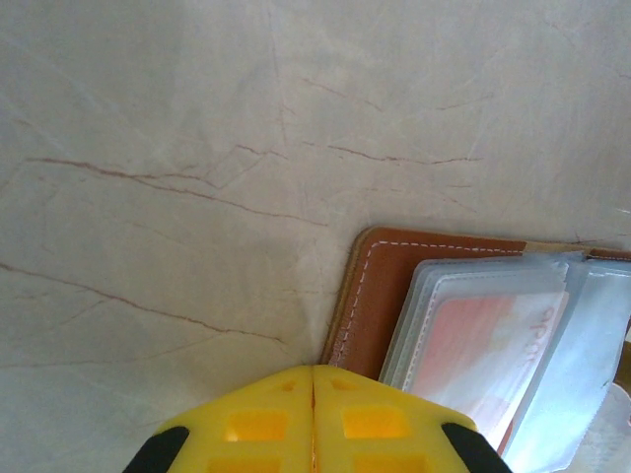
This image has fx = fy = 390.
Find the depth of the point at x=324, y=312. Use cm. 8.7
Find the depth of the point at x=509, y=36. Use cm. 8.4
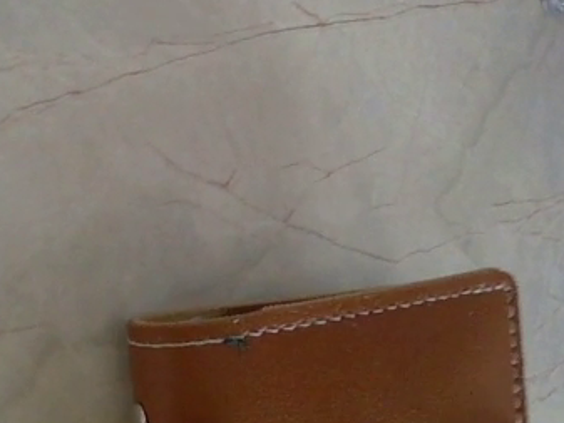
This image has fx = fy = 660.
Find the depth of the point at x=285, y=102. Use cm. 12.4
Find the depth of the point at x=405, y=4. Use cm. 14.6
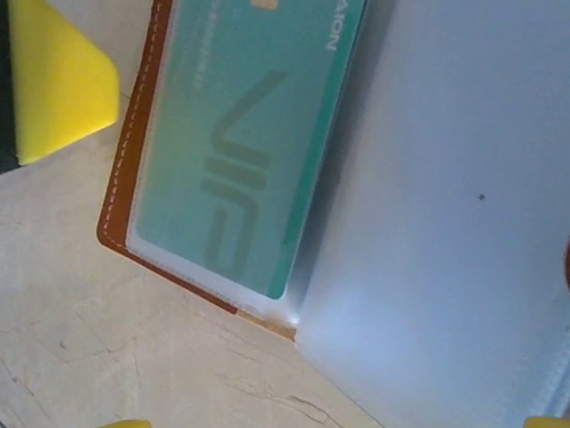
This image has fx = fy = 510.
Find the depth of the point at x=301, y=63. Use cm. 12.6
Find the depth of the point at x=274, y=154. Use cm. 13.1
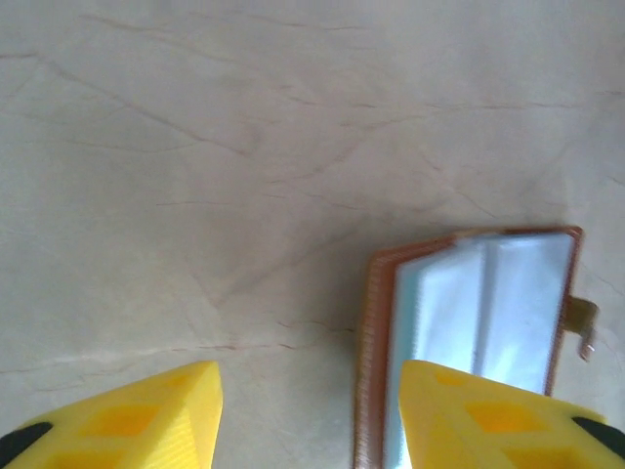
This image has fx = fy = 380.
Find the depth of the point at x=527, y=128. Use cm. 18.0
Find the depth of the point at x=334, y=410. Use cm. 16.3
